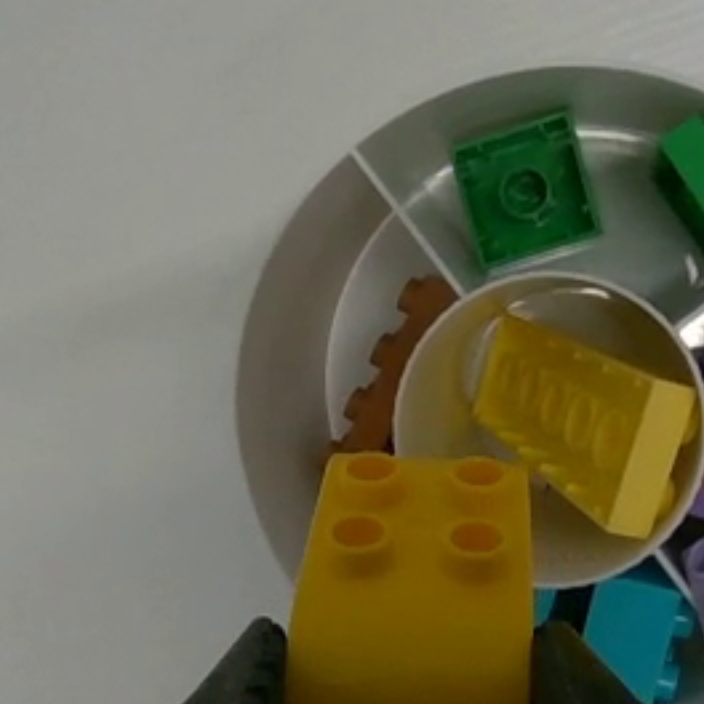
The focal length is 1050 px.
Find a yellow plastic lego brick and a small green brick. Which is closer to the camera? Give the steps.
Yellow plastic lego brick: at (414, 606), depth ~ 14.1 cm
Small green brick: at (526, 193), depth ~ 25.4 cm
Compare the depths: 14.1 < 25.4
Closer to the camera: yellow plastic lego brick
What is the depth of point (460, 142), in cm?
24.1
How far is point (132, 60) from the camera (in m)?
0.323
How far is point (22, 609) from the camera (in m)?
0.366
